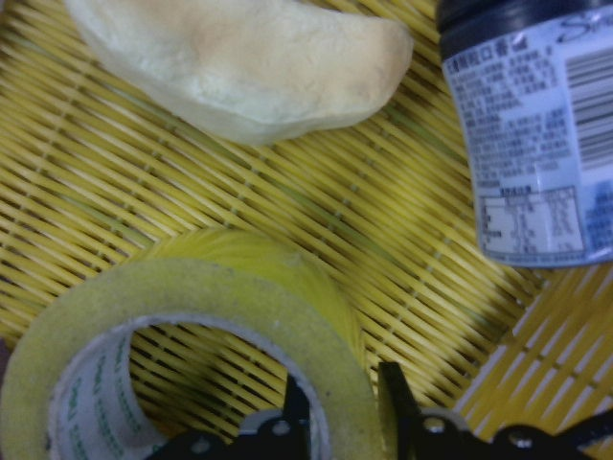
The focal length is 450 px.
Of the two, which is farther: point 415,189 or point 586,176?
point 415,189

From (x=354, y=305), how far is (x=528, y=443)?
77 millimetres

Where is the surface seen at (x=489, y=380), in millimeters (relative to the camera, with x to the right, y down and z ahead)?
(68, 57, 168)

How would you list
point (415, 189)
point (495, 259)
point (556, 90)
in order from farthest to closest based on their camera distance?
1. point (415, 189)
2. point (495, 259)
3. point (556, 90)

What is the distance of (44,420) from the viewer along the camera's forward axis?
0.126 metres

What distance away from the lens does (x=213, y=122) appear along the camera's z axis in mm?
125

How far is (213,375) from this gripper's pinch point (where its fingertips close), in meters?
0.052

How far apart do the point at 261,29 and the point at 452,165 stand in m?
0.081

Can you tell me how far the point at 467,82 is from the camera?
0.120 metres

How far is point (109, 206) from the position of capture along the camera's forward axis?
6.50 inches

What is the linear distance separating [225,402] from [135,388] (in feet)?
0.119

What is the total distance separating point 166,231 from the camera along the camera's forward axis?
0.166 meters

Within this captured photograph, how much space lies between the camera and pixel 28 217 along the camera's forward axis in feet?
0.544

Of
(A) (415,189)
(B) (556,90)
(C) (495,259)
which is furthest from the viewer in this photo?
(A) (415,189)

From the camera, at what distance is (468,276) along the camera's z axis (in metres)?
0.166

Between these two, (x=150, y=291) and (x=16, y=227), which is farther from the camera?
(x=16, y=227)

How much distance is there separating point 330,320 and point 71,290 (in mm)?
70

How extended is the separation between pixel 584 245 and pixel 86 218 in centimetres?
16.2

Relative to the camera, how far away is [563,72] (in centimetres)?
10.6

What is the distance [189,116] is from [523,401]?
0.475 feet

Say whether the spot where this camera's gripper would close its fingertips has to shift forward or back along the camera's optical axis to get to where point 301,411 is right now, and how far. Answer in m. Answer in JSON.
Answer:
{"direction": "back", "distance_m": 0.040}

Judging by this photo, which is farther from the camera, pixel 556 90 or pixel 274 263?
pixel 274 263

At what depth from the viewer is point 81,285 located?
0.388 ft

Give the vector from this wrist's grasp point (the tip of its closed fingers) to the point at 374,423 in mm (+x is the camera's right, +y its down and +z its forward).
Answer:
(6, -5, -38)

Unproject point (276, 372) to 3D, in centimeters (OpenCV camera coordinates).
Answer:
(-1.3, 5.6, 17.5)

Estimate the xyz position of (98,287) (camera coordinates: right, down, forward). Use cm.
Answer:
(-5.6, 1.5, 11.8)

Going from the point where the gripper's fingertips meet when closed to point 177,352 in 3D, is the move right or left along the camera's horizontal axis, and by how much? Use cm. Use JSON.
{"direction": "left", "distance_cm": 6.3}
